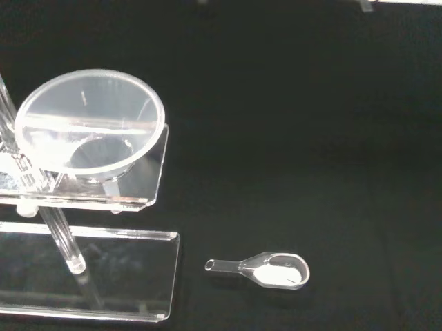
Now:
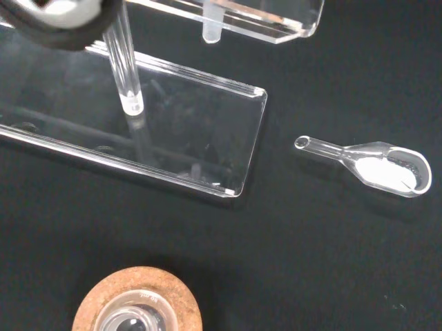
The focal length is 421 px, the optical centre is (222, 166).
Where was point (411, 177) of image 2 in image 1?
[296, 273]
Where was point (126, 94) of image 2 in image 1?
[70, 259]
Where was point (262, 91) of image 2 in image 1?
[176, 234]
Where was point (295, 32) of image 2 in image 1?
[145, 204]
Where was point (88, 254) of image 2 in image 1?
out of view
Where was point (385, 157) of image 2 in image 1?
[269, 263]
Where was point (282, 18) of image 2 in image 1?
[137, 199]
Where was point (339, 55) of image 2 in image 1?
[228, 196]
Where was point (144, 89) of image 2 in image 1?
[85, 252]
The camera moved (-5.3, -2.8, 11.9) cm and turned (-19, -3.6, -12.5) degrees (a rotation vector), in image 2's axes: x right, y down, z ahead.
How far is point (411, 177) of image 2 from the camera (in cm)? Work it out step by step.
Match in image 1: (296, 273)
Lens distortion: small
Corrected for the turn = (296, 273) rotated by (19, 3.6, 12.5) degrees = (311, 149)
Disparity in x = 311 - 411 = -100 px
Pixels from centre = 311 - 222 = 89 px
Depth = (focal length * move right - pixels from centre * move ahead) / disparity = (421 * (-5.3) - 89 * 11.9) / (-100) = (-2231.3 - 1059.1) / (-100) = -3290.4 / (-100) = 32.9 cm
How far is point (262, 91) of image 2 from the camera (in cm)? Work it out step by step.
Match in image 1: (176, 234)
Lens distortion: small
Corrected for the turn = (176, 234) rotated by (19, 3.6, 12.5) degrees = (204, 85)
Disparity in x = 204 - 262 = -58 px
Pixels from centre = 204 - 222 = -18 px
Depth = (focal length * move right - pixels from centre * move ahead) / disparity = (421 * (-5.3) - (-18) * 11.9) / (-58) = (-2231.3 - (-214.2)) / (-58) = -2017.1 / (-58) = 34.8 cm
